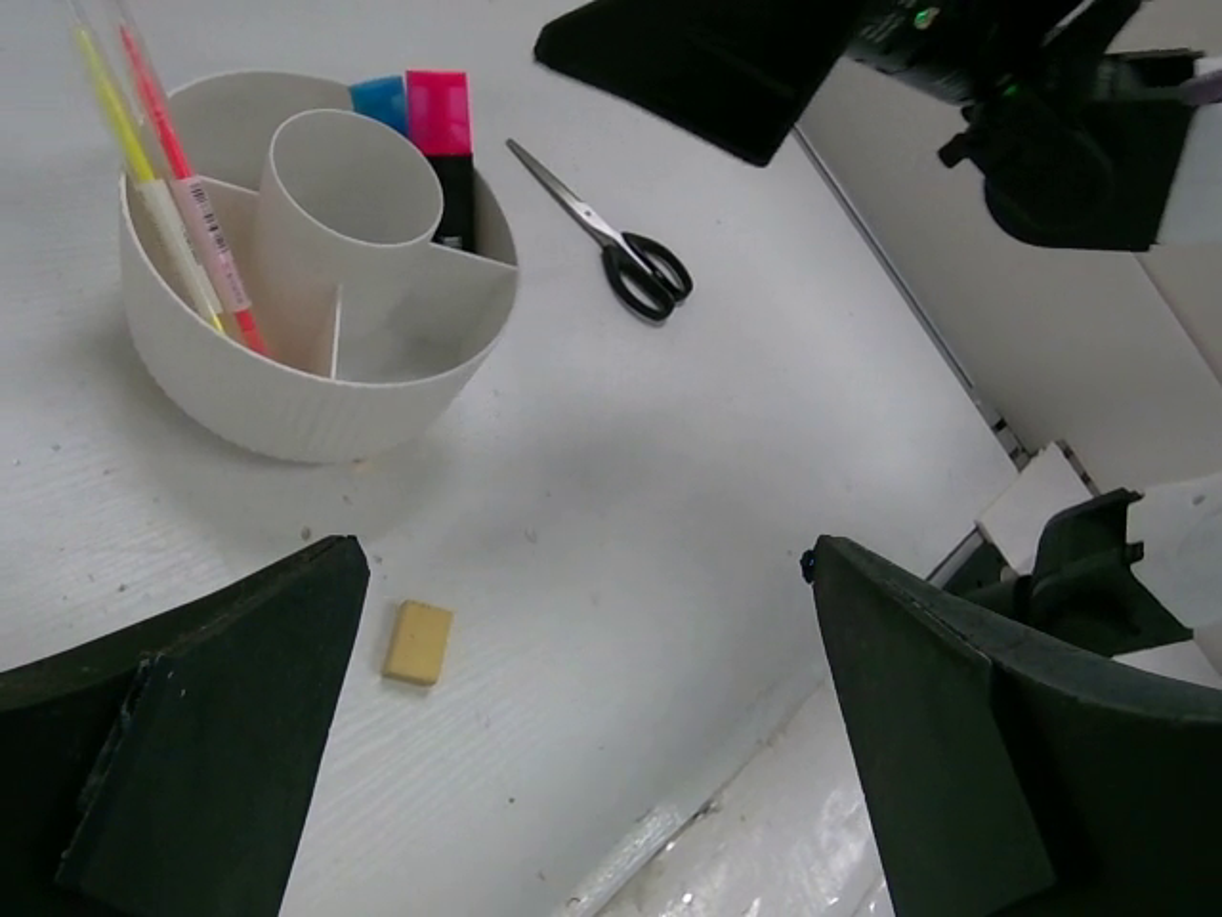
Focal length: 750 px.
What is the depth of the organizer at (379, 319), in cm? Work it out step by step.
Real size ≈ 13.5 cm
Opposite edges: (198, 421), (393, 131)
Size in pixels = sqrt((393 - 198)^2 + (421 - 131)^2) = 349 px
Distance from the camera = focal length * real size / size in pixels = 750 * 13.5 / 349 = 29.0 cm
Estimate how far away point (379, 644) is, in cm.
32.1
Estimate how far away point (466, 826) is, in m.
0.31
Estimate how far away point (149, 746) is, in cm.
8.2
